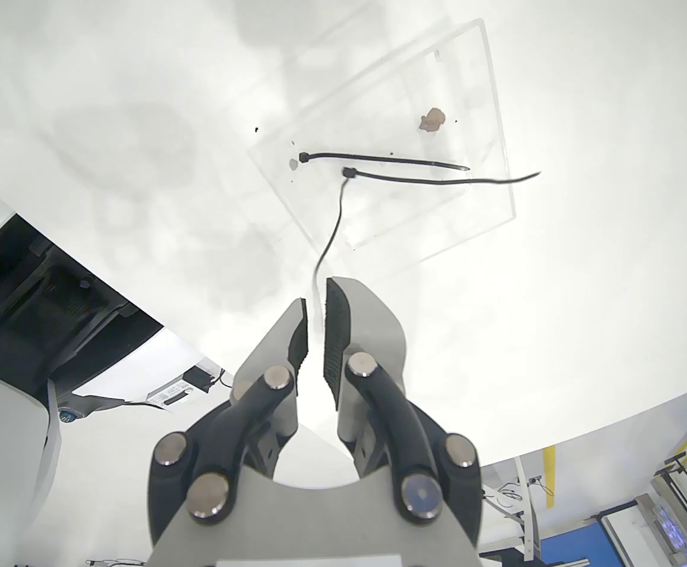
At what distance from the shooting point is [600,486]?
314.9 centimetres

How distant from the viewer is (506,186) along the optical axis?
19.8 centimetres

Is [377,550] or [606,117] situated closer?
[377,550]

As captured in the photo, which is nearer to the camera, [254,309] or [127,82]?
[127,82]

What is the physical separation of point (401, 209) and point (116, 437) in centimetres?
201.0

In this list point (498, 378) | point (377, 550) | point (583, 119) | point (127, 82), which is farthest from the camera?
point (498, 378)

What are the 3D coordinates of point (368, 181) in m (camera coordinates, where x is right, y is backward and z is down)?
(0.015, -0.185, -0.065)

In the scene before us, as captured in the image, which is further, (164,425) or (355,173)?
(164,425)

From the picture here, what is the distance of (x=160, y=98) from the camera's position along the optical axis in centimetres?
14.1

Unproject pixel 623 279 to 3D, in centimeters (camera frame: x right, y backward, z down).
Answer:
(26.4, -26.7, -0.3)

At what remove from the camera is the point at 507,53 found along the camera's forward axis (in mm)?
150

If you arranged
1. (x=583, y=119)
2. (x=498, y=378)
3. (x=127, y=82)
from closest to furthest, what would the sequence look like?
(x=127, y=82)
(x=583, y=119)
(x=498, y=378)

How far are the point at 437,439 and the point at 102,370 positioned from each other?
2.572 ft

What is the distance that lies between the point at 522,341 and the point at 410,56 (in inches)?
11.20

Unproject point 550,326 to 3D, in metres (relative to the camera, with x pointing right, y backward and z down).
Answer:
(0.211, -0.296, 0.045)

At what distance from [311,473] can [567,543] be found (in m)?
4.33

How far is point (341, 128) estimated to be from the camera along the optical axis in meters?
0.16

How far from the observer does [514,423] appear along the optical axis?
1.390ft

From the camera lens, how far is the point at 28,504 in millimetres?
286

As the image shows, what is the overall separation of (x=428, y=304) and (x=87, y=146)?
264 millimetres

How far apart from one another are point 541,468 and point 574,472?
0.60 meters

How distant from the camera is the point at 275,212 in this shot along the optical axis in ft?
0.62

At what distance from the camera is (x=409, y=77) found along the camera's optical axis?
0.499ft
